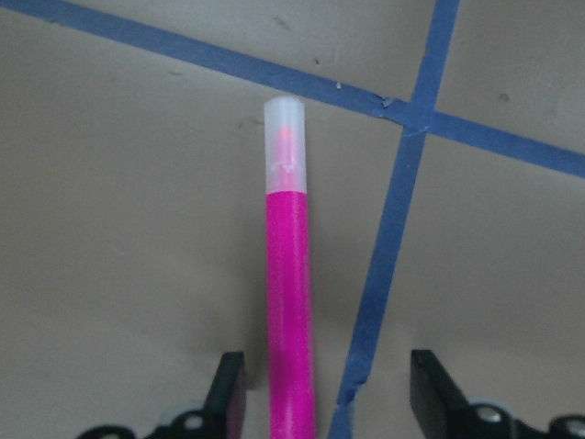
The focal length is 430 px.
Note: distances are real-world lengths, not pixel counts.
How far do you reckon pixel 372,279 is from pixel 97,36? The distance is about 14.4 cm.
How far is pixel 118,30 from me, looking through this camera? Roughly 17.0 cm.
What's the camera's distance to pixel 160,320? The camera is 15.8 cm from pixel 160,320.
Pixel 249,65 is how far from pixel 118,30? ~5.4 cm
how far between pixel 160,320 and pixel 410,162 I get 11.4 cm.
How far into the scene is pixel 410,162, counting from the camera? It's 17.1 cm away.
What's the distance to pixel 97,36 from the camera position? Roughly 16.9 cm from the viewpoint.
